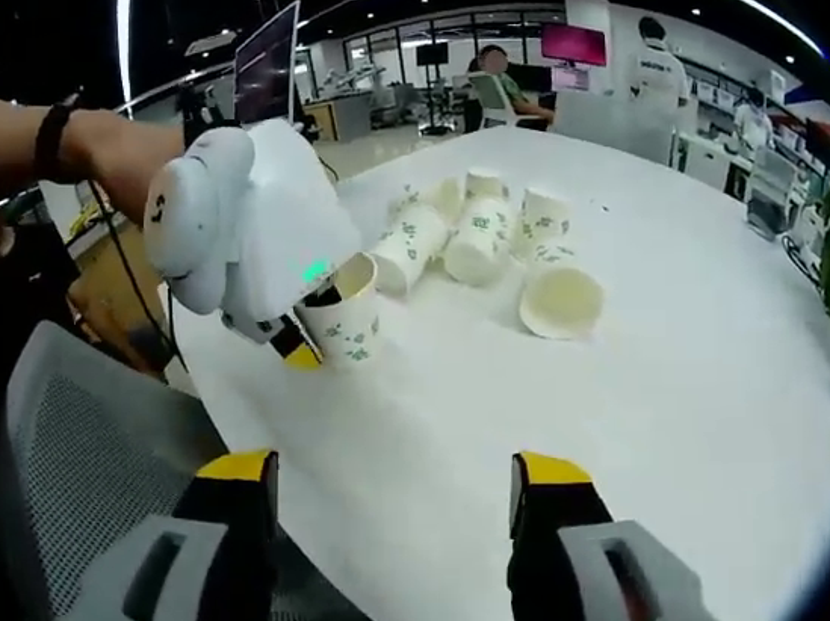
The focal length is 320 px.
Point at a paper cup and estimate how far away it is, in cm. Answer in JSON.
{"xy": [345, 328], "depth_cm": 23.9}
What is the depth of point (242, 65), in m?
0.533
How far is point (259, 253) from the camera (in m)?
0.109
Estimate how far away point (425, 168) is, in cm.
65.2
